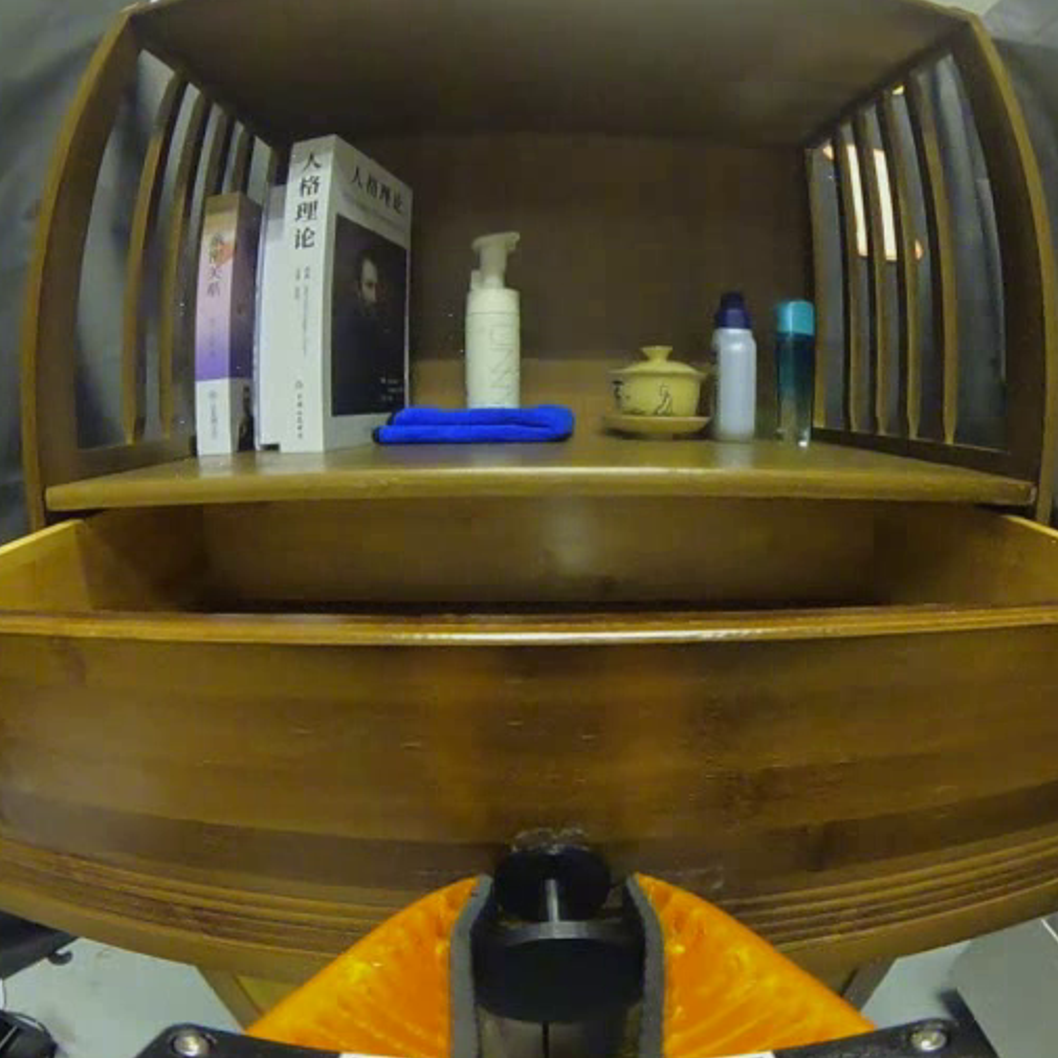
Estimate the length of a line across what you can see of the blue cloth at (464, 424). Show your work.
Actual size ≈ 13.9 cm
Opposite edges: (382, 426), (570, 423)
Size in pixels = √((570 - 382)² + (426 - 423)²) = 188 px
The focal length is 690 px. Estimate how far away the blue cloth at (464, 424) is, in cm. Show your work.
Distance from the camera = focal length × actual size / size in pixels = 690 × 13.9 / 188 = 51.0 cm
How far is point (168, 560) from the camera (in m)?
0.38
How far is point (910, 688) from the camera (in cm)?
14.3
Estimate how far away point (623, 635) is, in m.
0.14
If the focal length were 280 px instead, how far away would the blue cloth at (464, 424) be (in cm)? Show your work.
Distance from the camera = focal length × actual size / size in pixels = 280 × 13.9 / 188 = 20.7 cm
